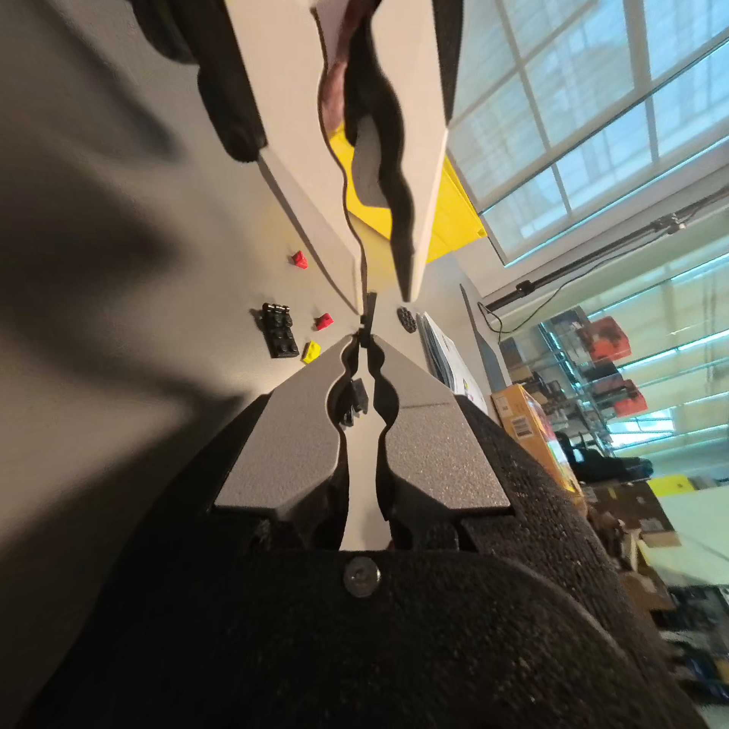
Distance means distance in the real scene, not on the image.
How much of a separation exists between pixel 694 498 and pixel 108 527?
7.22 m

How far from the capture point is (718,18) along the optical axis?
6.598 feet

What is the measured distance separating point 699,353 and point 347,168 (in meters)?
6.44

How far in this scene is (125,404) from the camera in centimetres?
10.4

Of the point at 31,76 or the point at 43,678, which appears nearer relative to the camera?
the point at 43,678

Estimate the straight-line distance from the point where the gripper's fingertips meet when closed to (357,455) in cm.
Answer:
7.6

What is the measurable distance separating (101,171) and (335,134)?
17.9cm

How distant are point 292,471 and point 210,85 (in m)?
0.11

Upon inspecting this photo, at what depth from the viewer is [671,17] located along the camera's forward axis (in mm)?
2007

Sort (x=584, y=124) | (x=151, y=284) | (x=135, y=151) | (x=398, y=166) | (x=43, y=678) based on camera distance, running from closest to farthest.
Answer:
1. (x=43, y=678)
2. (x=398, y=166)
3. (x=151, y=284)
4. (x=135, y=151)
5. (x=584, y=124)

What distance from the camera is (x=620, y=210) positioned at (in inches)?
113.91

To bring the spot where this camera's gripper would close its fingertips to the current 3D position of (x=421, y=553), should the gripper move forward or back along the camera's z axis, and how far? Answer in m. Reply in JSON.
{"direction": "back", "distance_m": 0.100}

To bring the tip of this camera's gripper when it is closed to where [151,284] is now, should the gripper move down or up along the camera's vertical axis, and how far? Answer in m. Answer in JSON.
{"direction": "up", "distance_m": 0.020}

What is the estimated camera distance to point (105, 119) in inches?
5.72

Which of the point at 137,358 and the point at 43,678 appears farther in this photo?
the point at 137,358

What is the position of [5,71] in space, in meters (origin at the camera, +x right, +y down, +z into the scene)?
(-0.140, -0.114, 0.119)

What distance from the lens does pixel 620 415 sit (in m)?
4.45

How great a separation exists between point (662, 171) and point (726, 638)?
539.0cm

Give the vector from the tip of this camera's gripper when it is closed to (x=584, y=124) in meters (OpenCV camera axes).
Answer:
(1.761, -1.902, 2.290)

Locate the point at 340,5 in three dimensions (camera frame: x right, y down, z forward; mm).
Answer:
(-8, -122, 104)

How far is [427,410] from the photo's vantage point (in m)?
0.09

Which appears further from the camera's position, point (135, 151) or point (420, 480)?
point (135, 151)

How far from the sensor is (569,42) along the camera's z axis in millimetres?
2093

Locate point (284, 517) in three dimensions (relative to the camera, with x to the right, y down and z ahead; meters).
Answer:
(-0.017, 0.032, 0.064)

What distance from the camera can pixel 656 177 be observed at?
2.67m

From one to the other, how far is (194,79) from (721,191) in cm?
98.1

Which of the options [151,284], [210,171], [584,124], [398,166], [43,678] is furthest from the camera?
[584,124]
